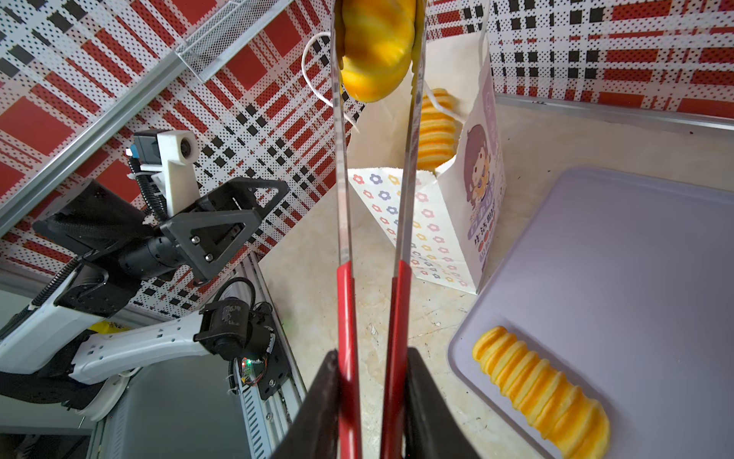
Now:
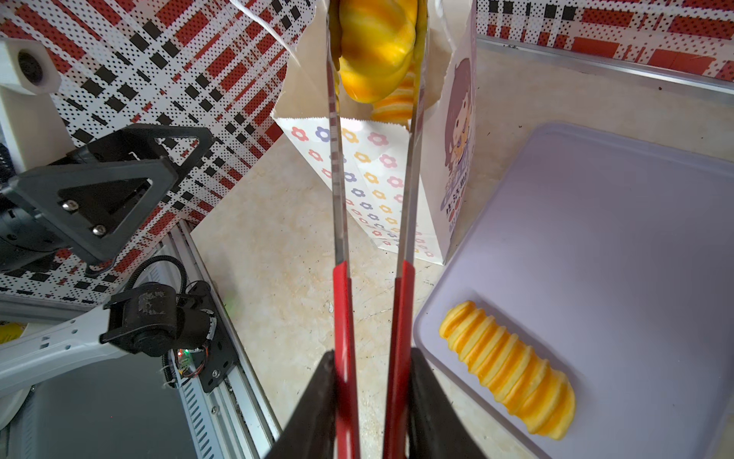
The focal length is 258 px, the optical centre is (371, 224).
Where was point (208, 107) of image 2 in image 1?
[281, 162]
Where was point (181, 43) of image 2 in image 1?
[269, 117]
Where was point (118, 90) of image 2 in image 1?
[223, 152]
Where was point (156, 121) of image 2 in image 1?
[245, 173]
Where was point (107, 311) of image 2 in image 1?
[201, 316]
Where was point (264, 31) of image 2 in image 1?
[327, 105]
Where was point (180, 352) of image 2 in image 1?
[244, 363]
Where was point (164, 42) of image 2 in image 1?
[258, 117]
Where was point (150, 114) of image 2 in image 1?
[241, 169]
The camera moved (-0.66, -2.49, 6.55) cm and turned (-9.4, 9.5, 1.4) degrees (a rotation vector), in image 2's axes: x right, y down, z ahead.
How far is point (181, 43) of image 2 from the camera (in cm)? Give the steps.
Match in image 1: (269, 117)
Lens distortion: small, but non-square pixels can throw off triangulation
Depth ~ 50.0 cm
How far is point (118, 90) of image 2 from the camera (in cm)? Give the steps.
Match in image 1: (223, 152)
Lens distortion: small, but non-square pixels can throw off triangulation
Depth ~ 47.5 cm
